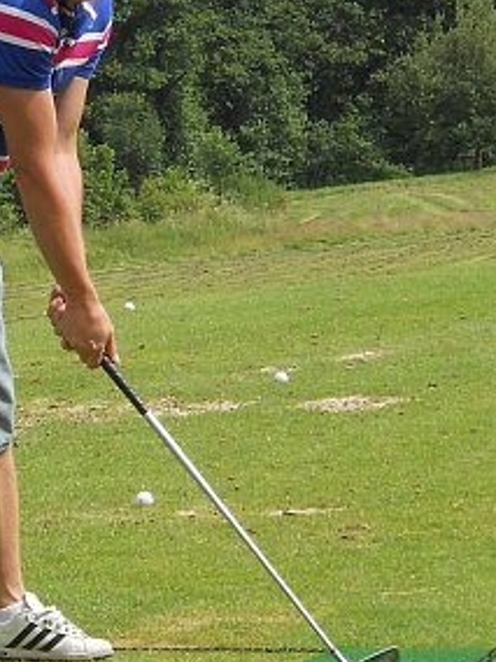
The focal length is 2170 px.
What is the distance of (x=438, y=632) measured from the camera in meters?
7.41

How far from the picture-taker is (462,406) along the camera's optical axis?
13.5 m

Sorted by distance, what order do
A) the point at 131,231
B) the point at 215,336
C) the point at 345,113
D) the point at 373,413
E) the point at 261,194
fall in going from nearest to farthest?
the point at 373,413 → the point at 215,336 → the point at 131,231 → the point at 261,194 → the point at 345,113

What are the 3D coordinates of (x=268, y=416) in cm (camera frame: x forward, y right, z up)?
(1380, 13, -54)

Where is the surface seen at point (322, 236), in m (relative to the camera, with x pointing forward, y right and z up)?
(36.94, 1.27, 1.61)

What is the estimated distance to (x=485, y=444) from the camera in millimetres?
12016

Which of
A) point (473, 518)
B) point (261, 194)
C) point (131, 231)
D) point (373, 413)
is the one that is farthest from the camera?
point (261, 194)

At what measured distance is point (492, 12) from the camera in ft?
226

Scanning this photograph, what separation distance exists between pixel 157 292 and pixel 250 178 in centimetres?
3384

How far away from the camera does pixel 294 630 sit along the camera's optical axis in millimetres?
7633

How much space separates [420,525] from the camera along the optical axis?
32.0 feet

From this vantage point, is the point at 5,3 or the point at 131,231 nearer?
the point at 5,3

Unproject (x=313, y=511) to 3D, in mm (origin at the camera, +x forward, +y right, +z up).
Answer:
(10271, 307, -848)

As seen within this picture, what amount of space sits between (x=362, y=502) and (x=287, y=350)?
23.0ft

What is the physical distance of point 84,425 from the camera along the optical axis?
14.1 m

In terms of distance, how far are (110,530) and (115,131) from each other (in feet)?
183

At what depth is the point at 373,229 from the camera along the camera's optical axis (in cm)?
3816

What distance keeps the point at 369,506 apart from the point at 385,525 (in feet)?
1.70

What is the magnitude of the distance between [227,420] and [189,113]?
180ft

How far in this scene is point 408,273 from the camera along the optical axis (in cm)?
2565

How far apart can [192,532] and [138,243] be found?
2573 cm

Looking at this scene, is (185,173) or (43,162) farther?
(185,173)

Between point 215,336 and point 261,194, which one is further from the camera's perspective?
point 261,194
